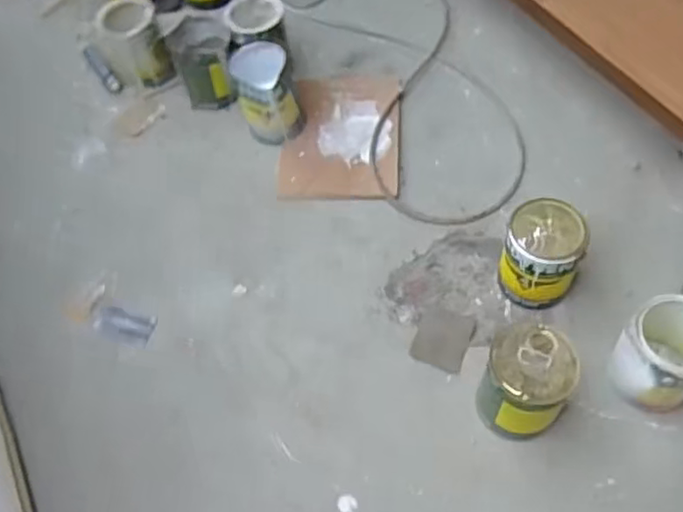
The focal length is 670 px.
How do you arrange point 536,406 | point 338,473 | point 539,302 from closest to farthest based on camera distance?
point 536,406
point 338,473
point 539,302

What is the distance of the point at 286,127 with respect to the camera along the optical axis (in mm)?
1651

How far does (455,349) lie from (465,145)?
56.2 centimetres

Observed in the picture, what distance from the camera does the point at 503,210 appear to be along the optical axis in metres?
1.58

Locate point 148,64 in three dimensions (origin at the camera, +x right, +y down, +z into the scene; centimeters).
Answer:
(-50.5, -50.0, 174.0)

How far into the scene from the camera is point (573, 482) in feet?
4.08

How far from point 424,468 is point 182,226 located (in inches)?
31.19

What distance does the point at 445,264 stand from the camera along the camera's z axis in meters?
1.51

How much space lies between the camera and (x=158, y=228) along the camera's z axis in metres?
1.60

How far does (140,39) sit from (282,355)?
0.89 metres

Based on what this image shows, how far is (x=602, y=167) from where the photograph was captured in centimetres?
160.4

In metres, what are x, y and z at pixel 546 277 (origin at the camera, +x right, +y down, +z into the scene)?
(0.415, 0.043, 1.344)

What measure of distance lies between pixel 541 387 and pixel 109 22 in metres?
1.32

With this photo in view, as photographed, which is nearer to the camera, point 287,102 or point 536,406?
point 536,406

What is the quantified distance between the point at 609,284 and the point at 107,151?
1.28 metres

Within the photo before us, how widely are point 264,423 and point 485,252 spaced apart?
62.6cm

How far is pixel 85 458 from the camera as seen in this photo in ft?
4.25

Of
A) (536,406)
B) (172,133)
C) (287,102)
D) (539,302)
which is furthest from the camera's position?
(172,133)

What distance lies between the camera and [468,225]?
1.57m

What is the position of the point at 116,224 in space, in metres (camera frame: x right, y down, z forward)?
(-0.543, -0.077, 1.609)

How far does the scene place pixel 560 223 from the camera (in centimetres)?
132.6

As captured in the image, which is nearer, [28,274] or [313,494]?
[313,494]

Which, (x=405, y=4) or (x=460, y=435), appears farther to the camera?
(x=405, y=4)
